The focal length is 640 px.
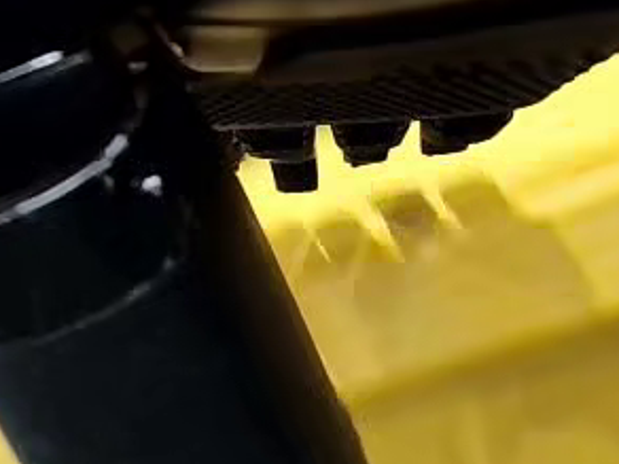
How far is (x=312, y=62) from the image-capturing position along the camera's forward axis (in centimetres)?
6.7

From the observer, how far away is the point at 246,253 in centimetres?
6.3

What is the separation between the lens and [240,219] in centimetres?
6.4

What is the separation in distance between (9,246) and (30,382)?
0.013 metres

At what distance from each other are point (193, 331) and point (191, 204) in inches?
0.46

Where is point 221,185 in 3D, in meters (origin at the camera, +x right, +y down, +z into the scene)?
(-0.009, -0.005, 0.062)

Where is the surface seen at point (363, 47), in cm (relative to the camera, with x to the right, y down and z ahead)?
(0.5, -1.8, 6.5)

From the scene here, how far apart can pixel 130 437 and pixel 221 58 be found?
38mm

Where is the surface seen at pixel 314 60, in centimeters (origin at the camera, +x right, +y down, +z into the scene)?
(0.1, -1.7, 6.7)

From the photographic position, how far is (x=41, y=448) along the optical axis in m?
0.061

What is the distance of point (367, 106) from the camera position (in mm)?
77

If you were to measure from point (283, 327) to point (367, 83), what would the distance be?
0.093ft

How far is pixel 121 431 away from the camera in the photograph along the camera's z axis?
0.199 ft

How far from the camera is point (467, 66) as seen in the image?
0.070 m

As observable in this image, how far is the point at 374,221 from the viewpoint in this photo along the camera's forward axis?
19.8 cm

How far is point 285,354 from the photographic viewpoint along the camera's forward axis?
66mm
